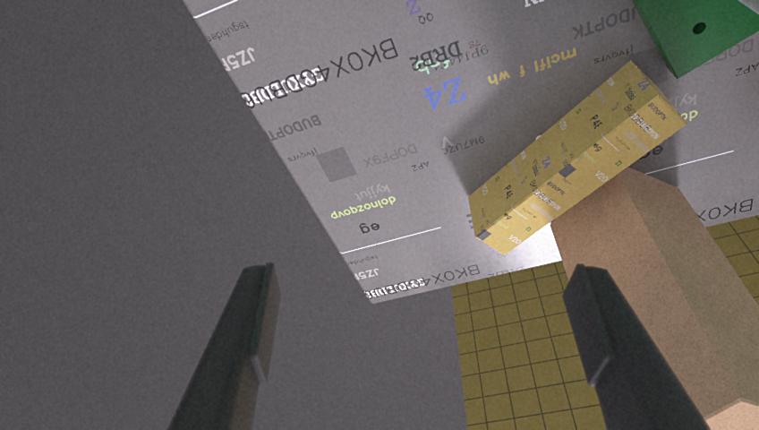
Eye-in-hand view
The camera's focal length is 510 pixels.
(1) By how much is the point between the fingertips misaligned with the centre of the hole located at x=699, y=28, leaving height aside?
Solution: 12.2 centimeters
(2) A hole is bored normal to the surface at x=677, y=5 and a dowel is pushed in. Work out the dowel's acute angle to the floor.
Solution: 90°
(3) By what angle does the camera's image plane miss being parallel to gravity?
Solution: 48°
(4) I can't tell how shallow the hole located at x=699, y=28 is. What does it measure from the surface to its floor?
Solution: 0.6 centimeters
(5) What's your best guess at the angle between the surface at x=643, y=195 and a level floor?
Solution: 90°
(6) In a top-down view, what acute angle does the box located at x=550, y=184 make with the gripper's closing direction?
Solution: 52°
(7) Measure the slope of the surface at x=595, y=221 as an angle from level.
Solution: 90°
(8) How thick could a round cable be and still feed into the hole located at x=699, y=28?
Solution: 0.5 centimeters
